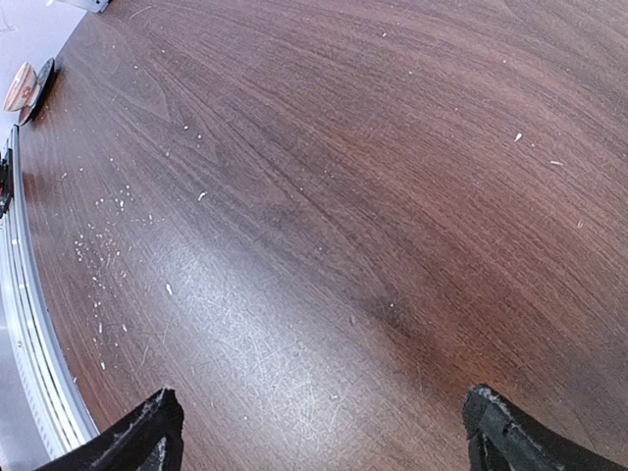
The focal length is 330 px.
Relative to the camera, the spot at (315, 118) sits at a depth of 19 centimeters.
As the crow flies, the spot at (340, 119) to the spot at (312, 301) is 10 centimeters.
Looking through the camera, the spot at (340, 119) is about 18 centimeters away.
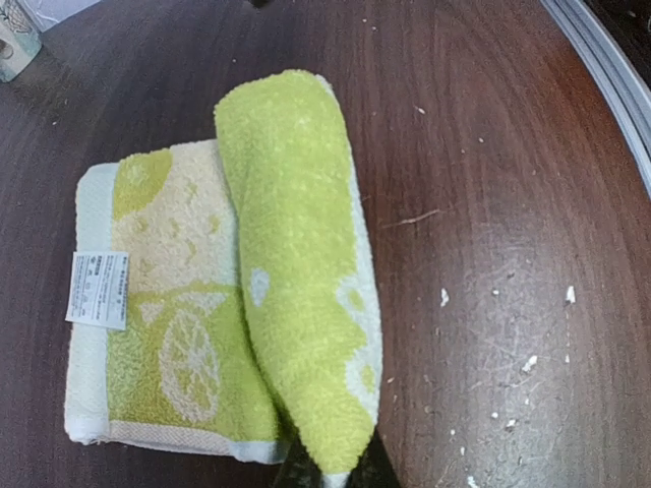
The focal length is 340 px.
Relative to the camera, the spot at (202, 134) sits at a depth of 16 centimeters.
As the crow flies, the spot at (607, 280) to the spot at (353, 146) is 13 centimeters.
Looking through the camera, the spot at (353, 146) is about 15 centimeters away.
